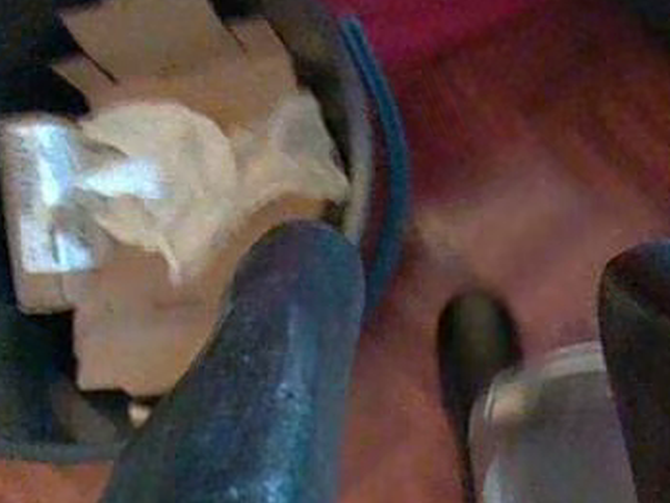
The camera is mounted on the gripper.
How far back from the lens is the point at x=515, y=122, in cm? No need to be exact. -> 66cm
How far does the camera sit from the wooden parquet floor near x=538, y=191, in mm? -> 656mm
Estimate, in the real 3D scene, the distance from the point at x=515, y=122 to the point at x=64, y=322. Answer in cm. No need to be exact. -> 40cm
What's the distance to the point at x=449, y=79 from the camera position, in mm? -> 676mm
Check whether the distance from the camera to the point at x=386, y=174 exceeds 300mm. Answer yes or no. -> yes
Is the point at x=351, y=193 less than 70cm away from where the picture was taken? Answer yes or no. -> yes
